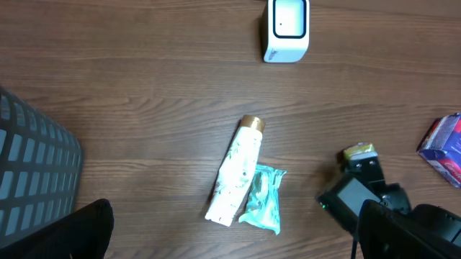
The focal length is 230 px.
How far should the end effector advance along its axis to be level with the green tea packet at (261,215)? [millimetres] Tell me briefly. Approx. 243mm.
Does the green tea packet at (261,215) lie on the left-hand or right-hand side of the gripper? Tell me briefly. Confirmed: right.
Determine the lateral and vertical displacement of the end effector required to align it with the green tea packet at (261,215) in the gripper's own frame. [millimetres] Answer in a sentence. You'd move 54mm to the right and 255mm down.
